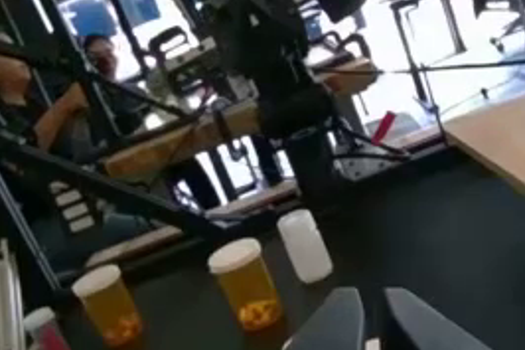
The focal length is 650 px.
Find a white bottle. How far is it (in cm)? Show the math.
Location: (299, 234)
Edge pixels: (291, 212), (319, 280)
Apparent size = sqrt((319 - 291)^2 + (280 - 212)^2) = 74 px
Physical size: about 6.8 cm
Depth = focal length * physical size / apparent size = 650 * 6.8 / 74 = 59.7 cm
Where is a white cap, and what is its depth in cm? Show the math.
Location: (237, 254)
Edge pixels: (209, 268), (258, 243)
Apparent size = sqrt((258 - 209)^2 + (268 - 243)^2) = 55 px
Physical size: about 4.7 cm
Depth = focal length * physical size / apparent size = 650 * 4.7 / 55 = 55.5 cm
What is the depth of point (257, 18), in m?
0.513
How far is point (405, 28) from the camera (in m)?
3.324
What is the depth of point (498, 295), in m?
0.455
